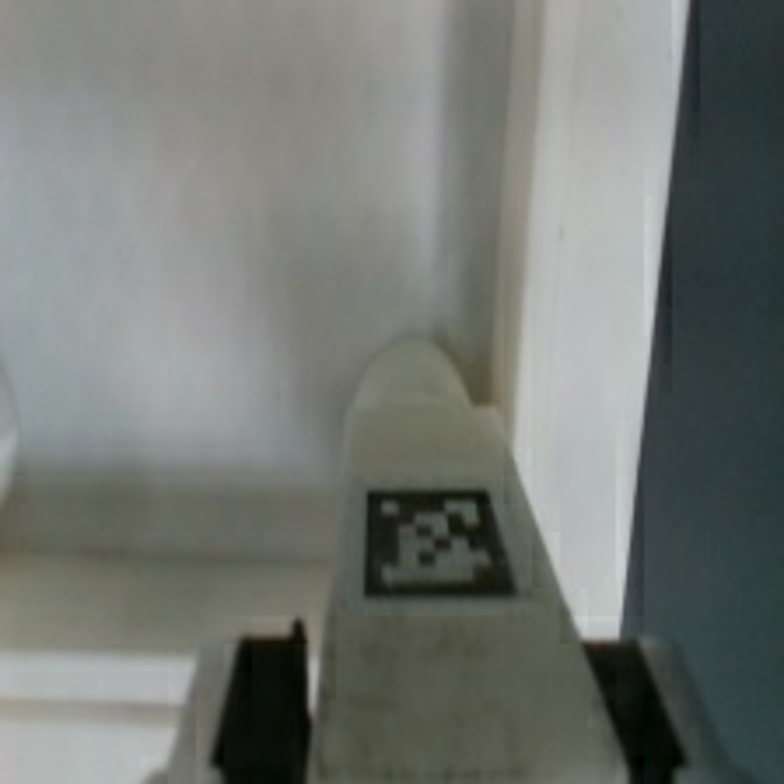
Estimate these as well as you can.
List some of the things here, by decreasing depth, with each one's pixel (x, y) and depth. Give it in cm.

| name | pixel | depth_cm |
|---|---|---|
| white rounded object | [8, 421] | 13.1 |
| white rounded object | [411, 369] | 12.3 |

